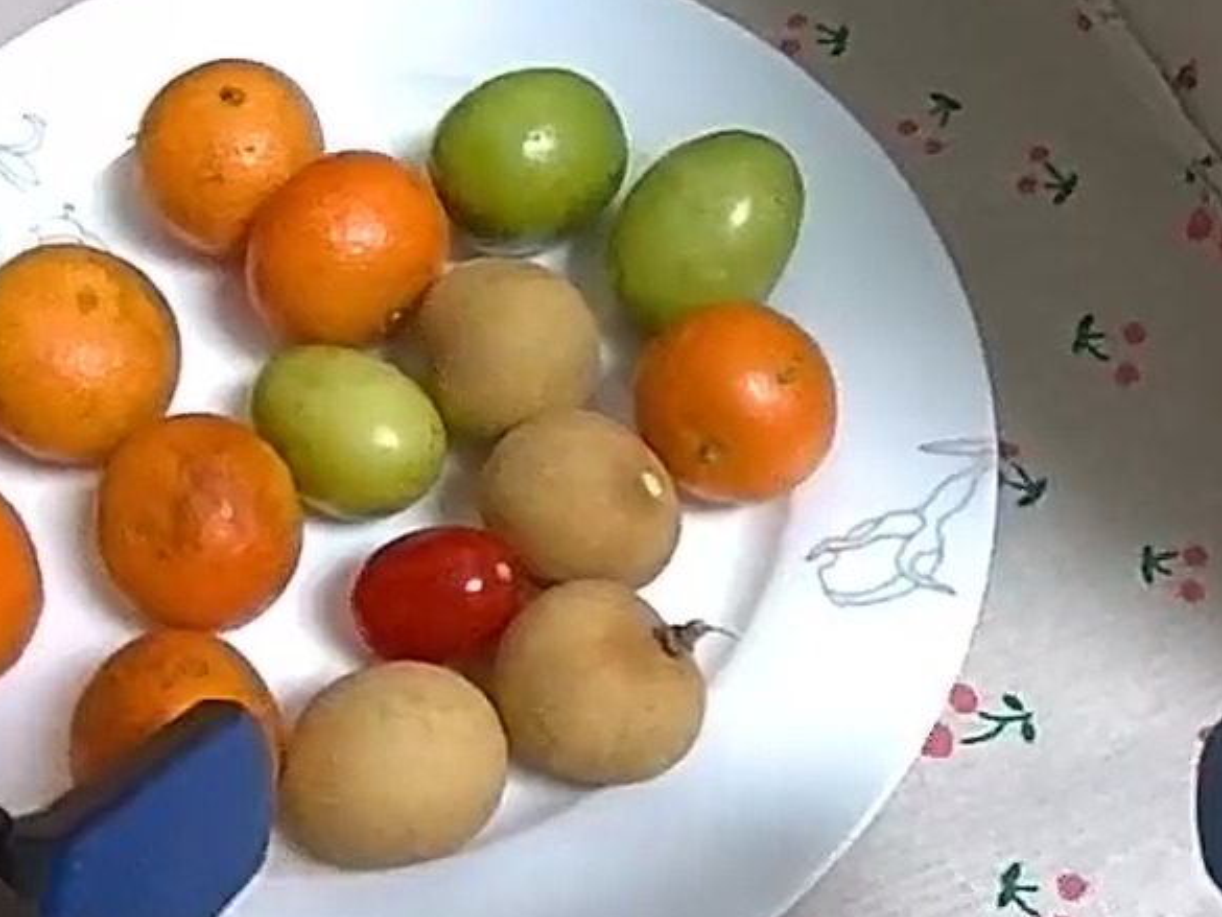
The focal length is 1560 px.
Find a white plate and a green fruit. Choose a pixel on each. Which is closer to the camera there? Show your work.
White plate: pixel (585, 909), depth ≈ 19.8 cm
Green fruit: pixel (713, 222), depth ≈ 23.9 cm
Compare the depths: 19.8 < 23.9
Closer: white plate
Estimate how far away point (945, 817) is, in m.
0.217
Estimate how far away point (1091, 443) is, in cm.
25.4
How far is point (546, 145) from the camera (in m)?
0.245
